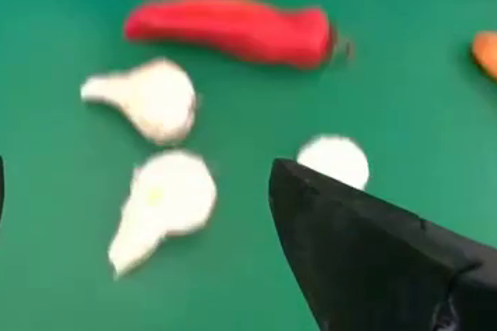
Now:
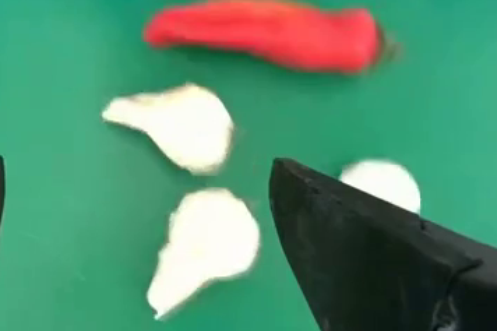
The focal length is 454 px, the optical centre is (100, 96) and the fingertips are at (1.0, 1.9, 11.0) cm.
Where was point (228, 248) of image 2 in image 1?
[185, 201]
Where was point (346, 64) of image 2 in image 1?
[304, 57]
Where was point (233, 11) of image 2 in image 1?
[204, 7]
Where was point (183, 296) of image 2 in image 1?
[141, 252]
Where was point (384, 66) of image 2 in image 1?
[339, 62]
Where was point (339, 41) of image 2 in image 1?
[297, 36]
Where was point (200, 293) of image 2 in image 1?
[157, 248]
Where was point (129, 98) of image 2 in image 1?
[105, 74]
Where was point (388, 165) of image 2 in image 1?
[342, 141]
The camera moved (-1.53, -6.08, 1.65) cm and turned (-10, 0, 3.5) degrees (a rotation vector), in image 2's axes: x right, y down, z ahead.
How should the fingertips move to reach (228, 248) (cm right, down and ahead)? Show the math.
Same point in image 1: (185, 201)
Lens distortion: small
Without the rotation = (185, 201) rotated by (10, 0, -3.5) degrees = (187, 115)
Disparity in y = 115 - 248 = -133 px
Pixels from centre = 115 - 96 = 19 px
Depth = (focal length * move down - pixels from centre * move ahead) / disparity = (454 * (-6.08) - 19 * 1.65) / (-133) = (-2760.32 - 31.35) / (-133) = -2791.67 / (-133) = 21.0 cm
Right of the camera = (x - centre x) * depth / focal length = (228 - 100) * 21.0 / 454 = 5.9 cm
Down from the camera = (y - centre y) * depth / focal length = (248 - 96) * 21.0 / 454 = 7.0 cm
Offset = (right, down, depth) - fingertips = (5.9, 7.0, 21.0) - (1.0, 1.9, 11.0) = (4.9, 5.1, 10.0) cm
Between the fingers? no
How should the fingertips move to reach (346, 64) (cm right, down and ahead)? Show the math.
Same point in image 1: (304, 57)
Lens distortion: small
Without the rotation = (304, 57) rotated by (10, 0, -3.5) degrees = (306, -38)
Disparity in y = -38 - 64 = -102 px
Pixels from centre = -38 - 96 = -134 px
Depth = (focal length * move down - pixels from centre * move ahead) / disparity = (454 * (-6.08) - (-134) * 1.65) / (-102) = (-2760.32 - (-221.1)) / (-102) = -2539.22 / (-102) = 24.9 cm
Right of the camera ~ 13.7 cm
Down from the camera ~ -1.7 cm
Offset = (right, down, depth) - fingertips = (13.7, -1.7, 24.9) - (1.0, 1.9, 11.0) = (12.7, -3.6, 13.9) cm
Between the fingers? no
